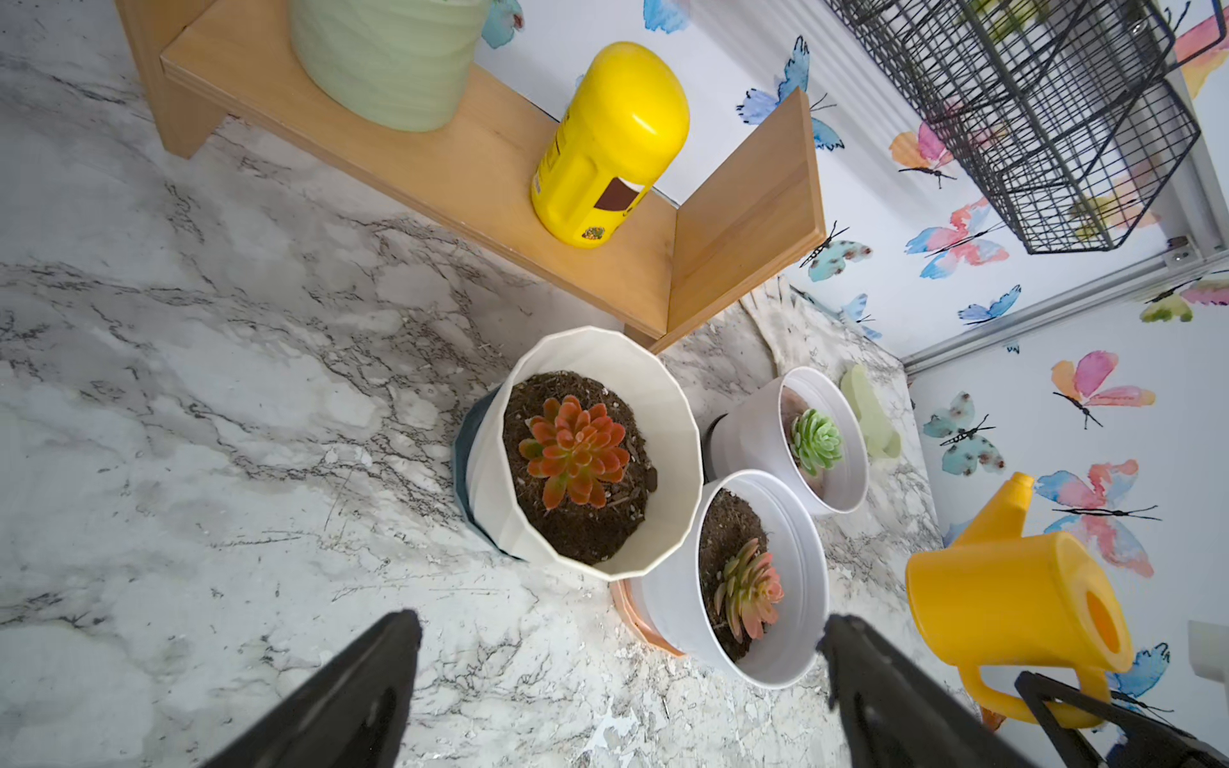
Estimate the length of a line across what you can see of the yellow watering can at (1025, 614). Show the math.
Real size ≈ 13.0 cm
Opposite edges: (957, 667), (1095, 561)
Size in pixels = √((1095 − 957)² + (667 − 561)²) = 174 px
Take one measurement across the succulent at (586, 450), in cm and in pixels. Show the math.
Real size ≈ 6.4 cm
Opposite edges: (521, 453), (624, 449)
Size in pixels = √((624 − 521)² + (453 − 449)²) = 103 px
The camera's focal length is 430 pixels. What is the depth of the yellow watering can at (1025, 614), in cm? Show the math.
Depth = focal length × real size ÷ size in pixels = 430 × 13.0 ÷ 174 = 32.1 cm
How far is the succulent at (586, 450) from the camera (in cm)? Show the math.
Depth = focal length × real size ÷ size in pixels = 430 × 6.4 ÷ 103 = 26.7 cm
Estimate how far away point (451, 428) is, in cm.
32.3
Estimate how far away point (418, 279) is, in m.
0.35
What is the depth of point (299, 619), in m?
0.24
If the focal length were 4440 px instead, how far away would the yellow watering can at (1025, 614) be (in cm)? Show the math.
Depth = focal length × real size ÷ size in pixels = 4440 × 13.0 ÷ 174 = 331.7 cm
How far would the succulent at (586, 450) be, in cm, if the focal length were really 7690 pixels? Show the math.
Depth = focal length × real size ÷ size in pixels = 7690 × 6.4 ÷ 103 = 477.8 cm
